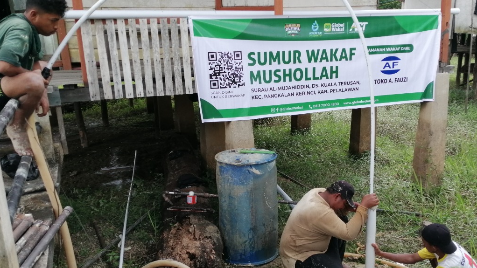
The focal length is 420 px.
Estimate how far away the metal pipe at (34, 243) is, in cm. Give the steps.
Opposite edges: (50, 218), (18, 261)
Real size ≈ 28.5 cm
Size in the image = √((50 - 18)² + (261 - 218)²) = 54 px
Distance from the camera = focal length × real size / size in the image = 420 × 28.5 / 54 = 221.7 cm
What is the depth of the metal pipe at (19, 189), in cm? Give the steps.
Opposite edges: (30, 155), (10, 220)
Real size ≈ 31.4 cm
Size in the image = √((30 - 10)² + (220 - 155)²) = 68 px
Distance from the camera = focal length × real size / size in the image = 420 × 31.4 / 68 = 193.9 cm
